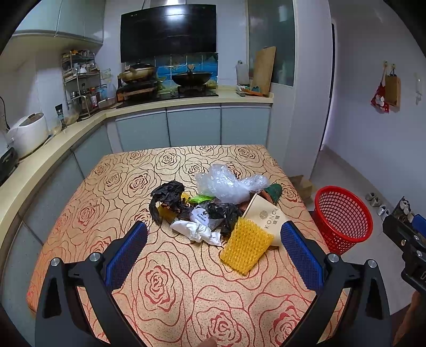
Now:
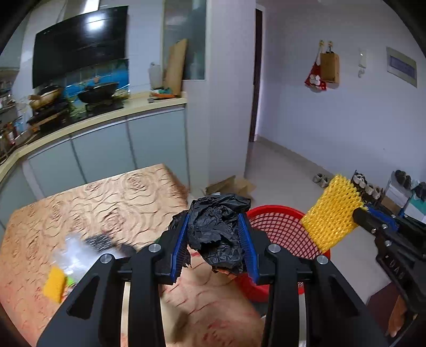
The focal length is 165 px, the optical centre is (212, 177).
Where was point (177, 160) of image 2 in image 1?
hidden
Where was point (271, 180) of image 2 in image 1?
hidden
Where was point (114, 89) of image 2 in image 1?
[208, 78]
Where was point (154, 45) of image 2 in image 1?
[240, 45]
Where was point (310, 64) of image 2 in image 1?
[376, 84]
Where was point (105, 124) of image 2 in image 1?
[201, 106]
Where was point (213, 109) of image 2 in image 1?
[296, 113]
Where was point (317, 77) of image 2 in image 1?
[382, 98]
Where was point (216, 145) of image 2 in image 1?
[293, 144]
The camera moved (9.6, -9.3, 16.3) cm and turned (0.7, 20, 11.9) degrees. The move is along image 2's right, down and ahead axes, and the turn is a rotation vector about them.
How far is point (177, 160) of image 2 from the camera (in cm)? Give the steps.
Match in image 1: hidden, so can't triangulate
Depth ≈ 115.5 cm
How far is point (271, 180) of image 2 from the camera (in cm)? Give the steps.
Match in image 1: hidden, so can't triangulate
Depth ≈ 157.5 cm
